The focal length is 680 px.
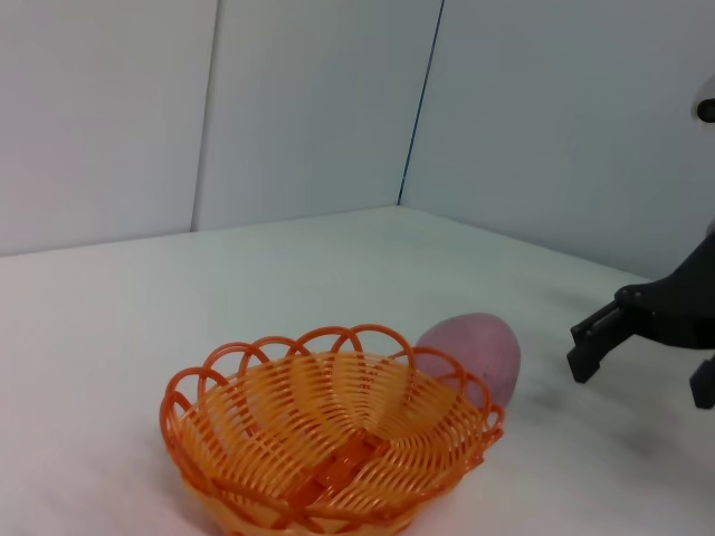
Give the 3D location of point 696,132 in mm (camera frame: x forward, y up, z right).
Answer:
(741, 150, 373)

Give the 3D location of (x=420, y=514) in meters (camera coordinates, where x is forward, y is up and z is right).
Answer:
(0.295, -0.105, 0.030)

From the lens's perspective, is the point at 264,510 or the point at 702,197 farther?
the point at 702,197

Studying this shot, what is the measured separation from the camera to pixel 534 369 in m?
0.47

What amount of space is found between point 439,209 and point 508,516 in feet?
2.03

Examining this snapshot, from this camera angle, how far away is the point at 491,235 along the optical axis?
84.4 centimetres

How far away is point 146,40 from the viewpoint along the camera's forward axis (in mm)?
509

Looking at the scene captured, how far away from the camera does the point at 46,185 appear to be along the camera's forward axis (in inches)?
19.08

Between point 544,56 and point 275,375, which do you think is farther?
point 544,56

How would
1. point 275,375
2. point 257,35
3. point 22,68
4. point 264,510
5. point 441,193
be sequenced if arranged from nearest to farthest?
point 264,510
point 275,375
point 22,68
point 257,35
point 441,193

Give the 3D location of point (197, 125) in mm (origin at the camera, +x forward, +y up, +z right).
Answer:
(576, 123, -129)

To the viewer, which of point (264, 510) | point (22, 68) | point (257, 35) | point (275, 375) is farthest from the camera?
point (257, 35)

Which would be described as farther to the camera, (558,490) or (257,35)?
(257,35)

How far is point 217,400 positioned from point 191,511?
0.04 meters

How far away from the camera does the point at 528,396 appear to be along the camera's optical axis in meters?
0.43

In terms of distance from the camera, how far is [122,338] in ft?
1.30

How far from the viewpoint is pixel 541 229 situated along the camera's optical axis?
836 mm

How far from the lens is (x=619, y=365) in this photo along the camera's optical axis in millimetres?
506

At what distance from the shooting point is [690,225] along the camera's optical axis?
2.496ft

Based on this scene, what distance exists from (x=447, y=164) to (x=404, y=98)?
10.3cm

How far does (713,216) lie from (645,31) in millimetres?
213

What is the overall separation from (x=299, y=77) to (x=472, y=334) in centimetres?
37.5

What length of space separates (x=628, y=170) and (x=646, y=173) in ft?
0.06
